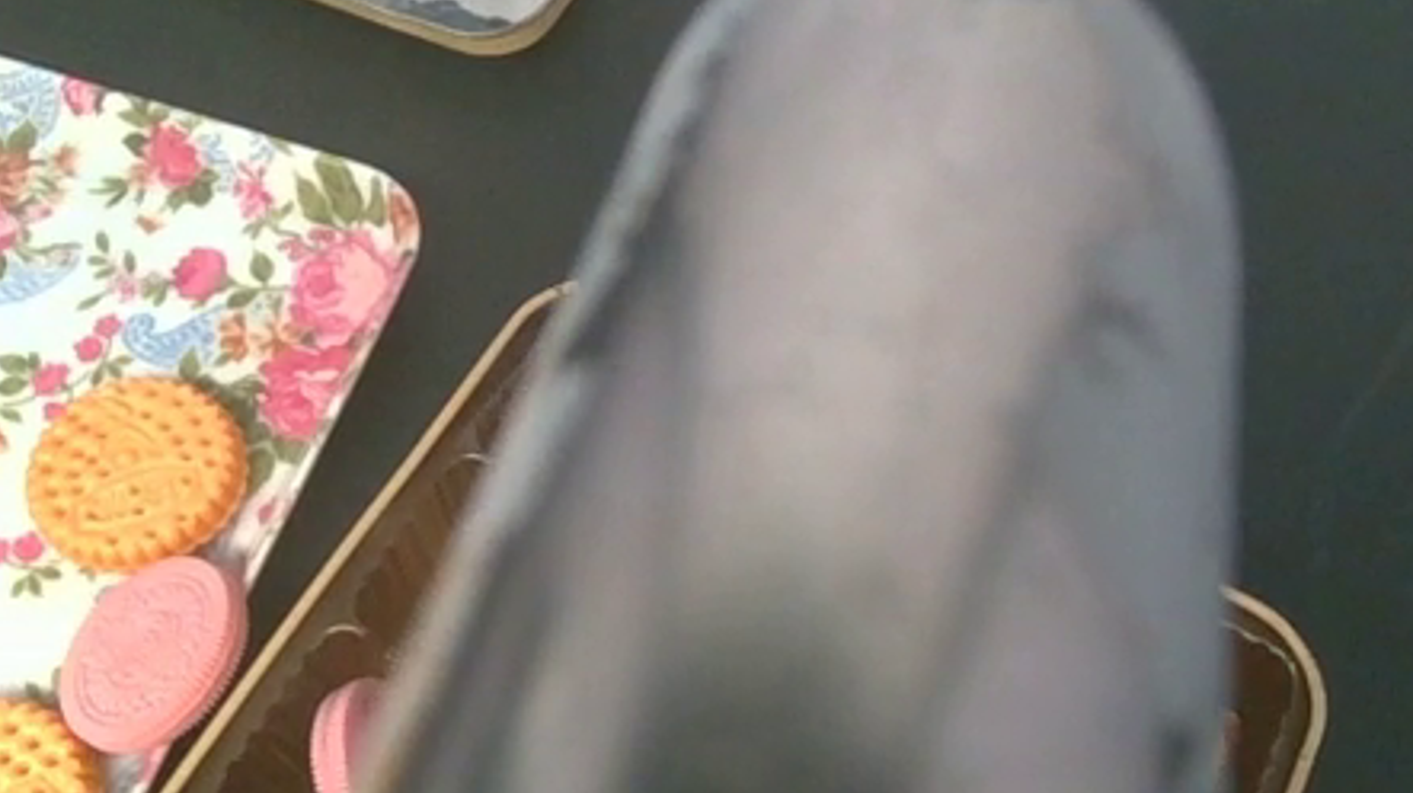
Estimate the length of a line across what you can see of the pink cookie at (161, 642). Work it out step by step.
Real size ≈ 4.3 cm
Edges: (93, 746), (212, 567)
Size in the image = √((212 − 93)² + (746 − 567)²) = 215 px
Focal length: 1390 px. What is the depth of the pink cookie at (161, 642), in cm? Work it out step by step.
Distance = focal length × real size / size in the image = 1390 × 4.3 / 215 = 27.8 cm
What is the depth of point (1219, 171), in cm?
38.9
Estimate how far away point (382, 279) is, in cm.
35.8
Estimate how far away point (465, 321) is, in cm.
35.6
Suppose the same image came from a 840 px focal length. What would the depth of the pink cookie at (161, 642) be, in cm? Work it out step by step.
Distance = focal length × real size / size in the image = 840 × 4.3 / 215 = 16.8 cm
